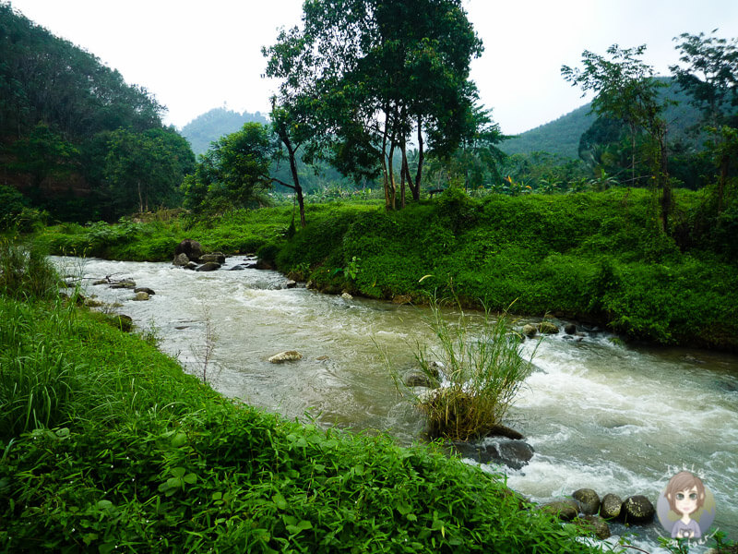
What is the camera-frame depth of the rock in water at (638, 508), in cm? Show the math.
Opposite edges: (621, 510), (655, 510)
True span parallel to the image plane ≈ 27.1 cm
Span in the image = 655 − 621 = 34 px
Focal length ≈ 380 px
Depth = focal length × true span ÷ span in the image = 380 × 27.1 ÷ 34 = 302.9 cm
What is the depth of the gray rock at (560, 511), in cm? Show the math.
Opposite edges: (542, 506), (578, 513)
True span parallel to the image plane ≈ 29.4 cm
Span in the image = √((578 − 542)² + (513 − 506)²) = 37 px
Depth = focal length × true span ÷ span in the image = 380 × 29.4 ÷ 37 = 301.9 cm
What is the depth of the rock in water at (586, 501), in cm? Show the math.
Opposite edges: (572, 497), (599, 497)
True span parallel to the image plane ≈ 23.6 cm
Span in the image = 599 − 572 = 27 px
Depth = focal length × true span ÷ span in the image = 380 × 23.6 ÷ 27 = 332.1 cm
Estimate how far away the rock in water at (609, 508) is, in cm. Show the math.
Opposite edges: (611, 493), (611, 520)
True span parallel to the image plane ≈ 22.1 cm
Span in the image = 520 − 493 = 27 px
Depth = focal length × true span ÷ span in the image = 380 × 22.1 ÷ 27 = 311.0 cm
